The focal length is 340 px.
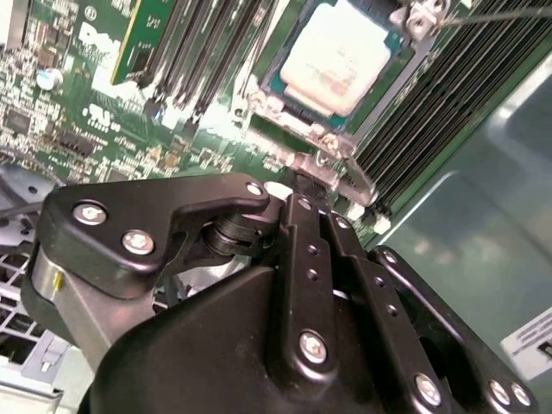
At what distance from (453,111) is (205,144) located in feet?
0.448

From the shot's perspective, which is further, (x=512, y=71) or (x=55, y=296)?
(x=512, y=71)

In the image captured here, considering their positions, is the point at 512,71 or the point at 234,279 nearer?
the point at 234,279

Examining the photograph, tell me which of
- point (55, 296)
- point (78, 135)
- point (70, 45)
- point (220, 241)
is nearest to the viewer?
point (55, 296)

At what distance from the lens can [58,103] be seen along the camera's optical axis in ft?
0.595

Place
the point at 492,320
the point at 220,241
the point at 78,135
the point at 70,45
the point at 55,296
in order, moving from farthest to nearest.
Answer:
1. the point at 78,135
2. the point at 70,45
3. the point at 492,320
4. the point at 220,241
5. the point at 55,296

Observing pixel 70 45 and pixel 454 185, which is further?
pixel 454 185

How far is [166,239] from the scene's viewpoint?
0.076 meters

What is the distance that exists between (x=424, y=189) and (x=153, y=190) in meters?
0.172

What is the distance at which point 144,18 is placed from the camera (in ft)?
0.448

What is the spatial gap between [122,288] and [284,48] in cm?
13.8

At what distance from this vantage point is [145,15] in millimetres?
136

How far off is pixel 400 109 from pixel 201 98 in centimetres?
10.6

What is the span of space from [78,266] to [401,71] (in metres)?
0.168

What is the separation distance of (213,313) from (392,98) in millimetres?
155

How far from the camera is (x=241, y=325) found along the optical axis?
0.226 ft

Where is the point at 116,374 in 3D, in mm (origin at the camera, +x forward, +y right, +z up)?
(51, -24, -25)

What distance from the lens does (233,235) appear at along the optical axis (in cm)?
10.9

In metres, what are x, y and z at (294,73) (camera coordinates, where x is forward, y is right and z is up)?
(0.167, 0.010, 0.064)

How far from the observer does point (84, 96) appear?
18.0cm

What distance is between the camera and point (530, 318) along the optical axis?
0.415 ft

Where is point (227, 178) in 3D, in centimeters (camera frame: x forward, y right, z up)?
(11.2, -1.5, 0.9)

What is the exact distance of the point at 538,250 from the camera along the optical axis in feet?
0.444
